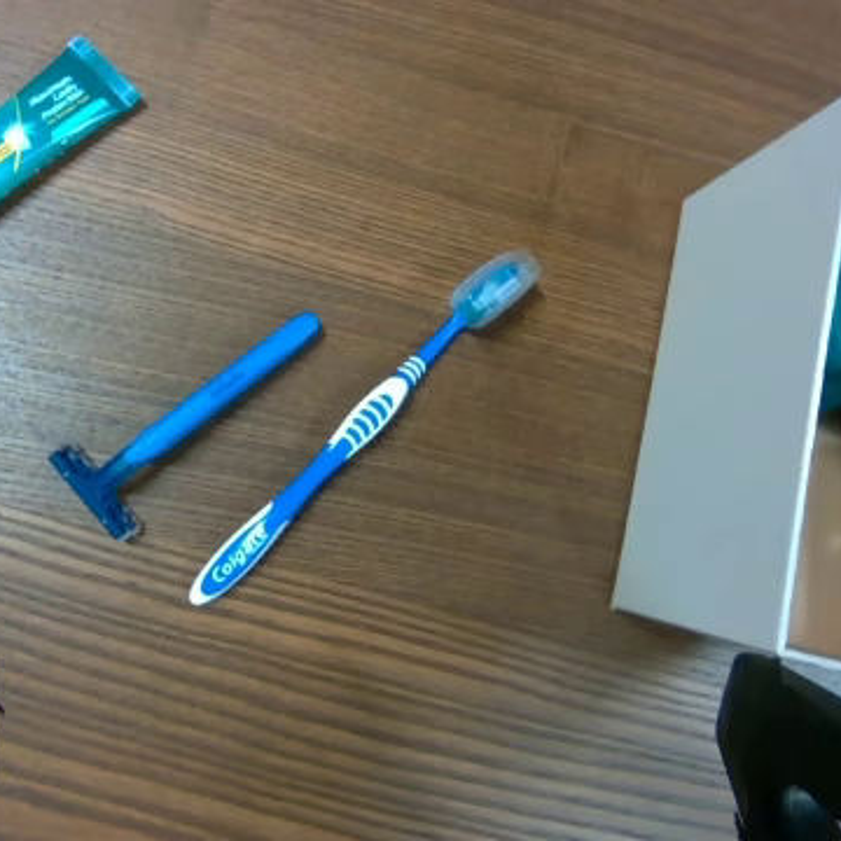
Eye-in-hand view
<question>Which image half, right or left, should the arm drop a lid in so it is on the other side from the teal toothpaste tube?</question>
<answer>right</answer>
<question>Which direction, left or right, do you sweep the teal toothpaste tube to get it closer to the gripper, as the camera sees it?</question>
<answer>right</answer>
